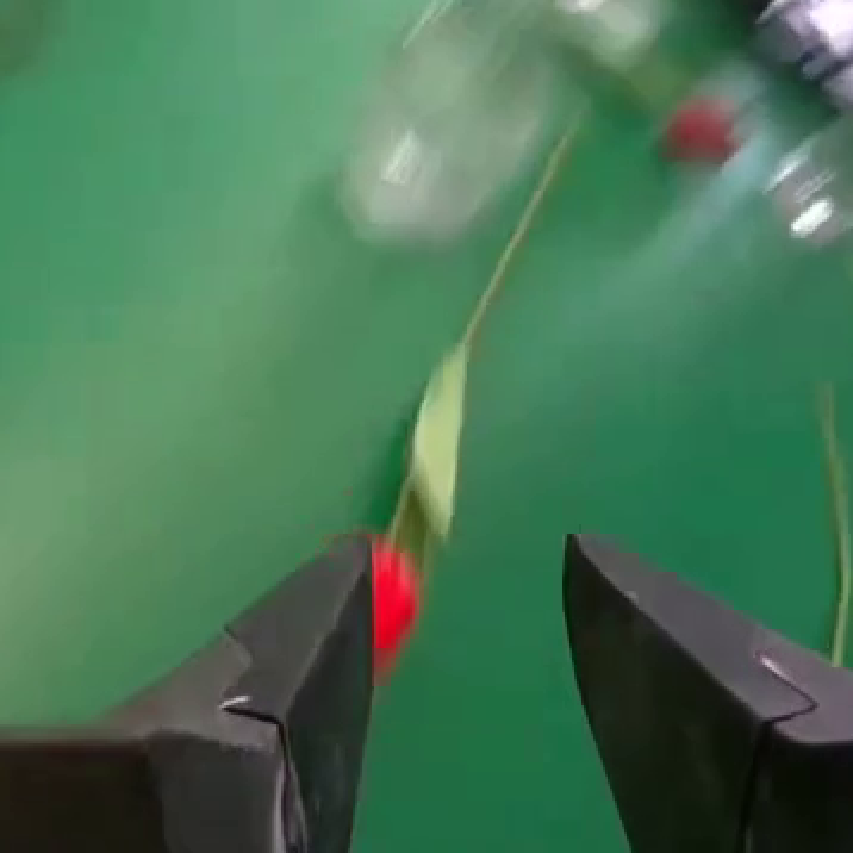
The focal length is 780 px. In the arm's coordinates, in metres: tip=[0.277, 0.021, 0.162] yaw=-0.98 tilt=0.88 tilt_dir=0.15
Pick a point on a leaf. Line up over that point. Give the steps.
Leaf: pixel (441, 413)
Spot straight below the gripper: (191, 686)
Offset right in the image ~ 0.088 m
Offset up in the image ~ 0.111 m
Image right, in the arm's axes = (cos(yaw), sin(yaw)) = (cos(-0.98), sin(-0.98)) = (0.557, -0.830)
Image up, in the arm's axes = (-sin(yaw), cos(yaw)) = (0.830, 0.557)
Move = offset right * image right + offset up * image up = 0.088 * (0.557, -0.830) + 0.111 * (0.830, 0.557) = (0.141, -0.011) m
Target = tip + move = (0.277, 0.021) + (0.141, -0.011) = (0.418, 0.010) m
Distance to move = sqrt(0.141**2 + (-0.011)**2) = 0.141 m
Lined up already (within 0.02 m)? 0.141 >= 0.02, so no
